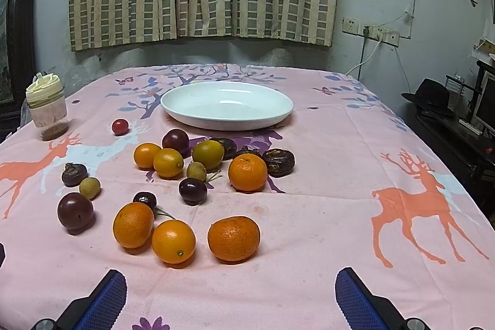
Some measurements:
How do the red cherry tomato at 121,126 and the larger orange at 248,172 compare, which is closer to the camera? larger orange
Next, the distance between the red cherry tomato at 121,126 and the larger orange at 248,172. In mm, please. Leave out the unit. 271
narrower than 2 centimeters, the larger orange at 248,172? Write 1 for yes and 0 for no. 0
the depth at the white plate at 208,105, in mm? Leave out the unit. 523
